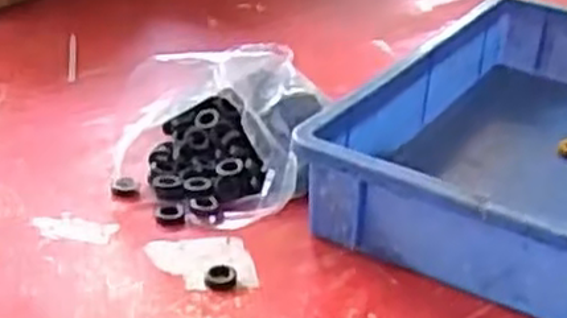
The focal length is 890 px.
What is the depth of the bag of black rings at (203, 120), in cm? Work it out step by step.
Endpoints: (124, 103), (326, 103)
Actual span: about 14.9 cm
Span in pixels = 326 - 124 = 202 px
Depth = focal length * actual span / span in pixels = 890 * 14.9 / 202 = 65.6 cm
